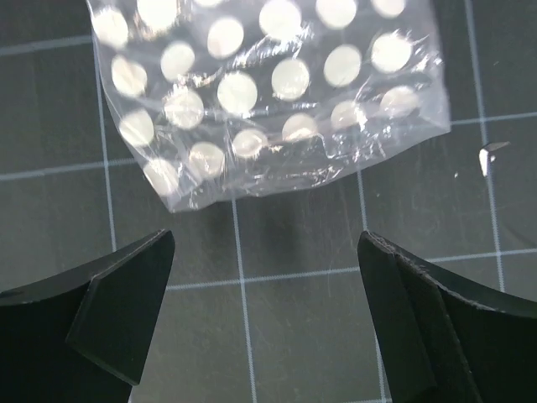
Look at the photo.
1. tcp to the bag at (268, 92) along the approach axis, how far
A rough figure will do.
15 centimeters.
